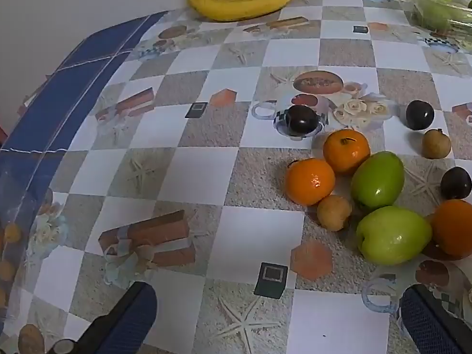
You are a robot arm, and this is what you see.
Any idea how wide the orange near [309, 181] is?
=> approx. 3.5 centimeters
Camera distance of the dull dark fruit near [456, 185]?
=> approx. 19.9 centimeters
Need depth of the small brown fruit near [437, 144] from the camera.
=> approx. 21.7 centimeters
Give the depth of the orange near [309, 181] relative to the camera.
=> approx. 20.5 centimeters
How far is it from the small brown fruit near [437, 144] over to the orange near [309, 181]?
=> approx. 11.7 centimeters
